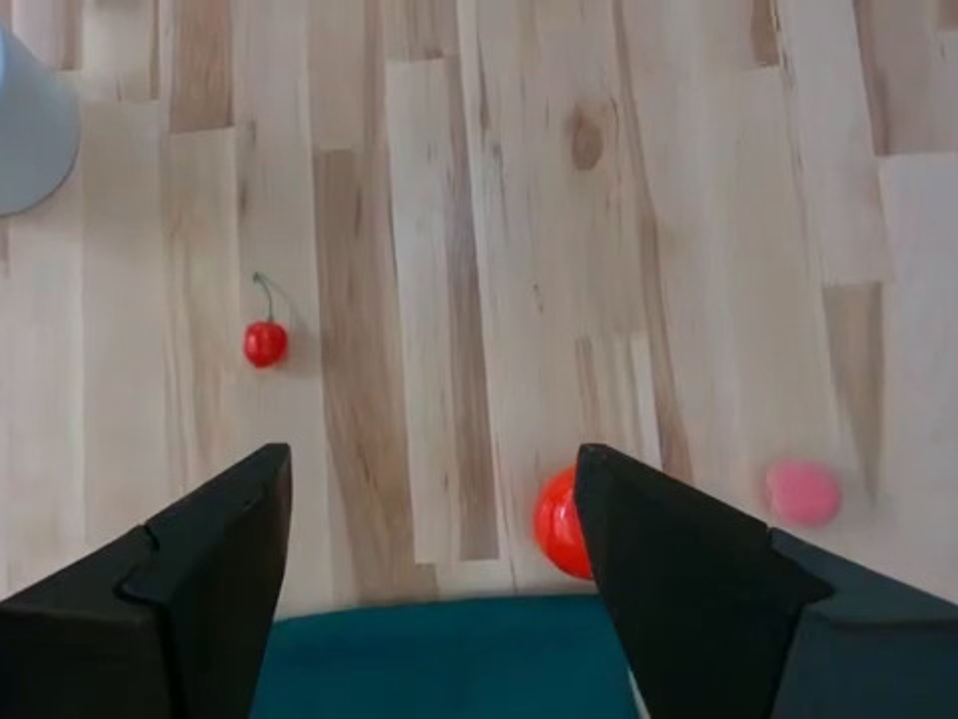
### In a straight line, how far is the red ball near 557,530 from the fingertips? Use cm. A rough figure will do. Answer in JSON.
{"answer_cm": 22}

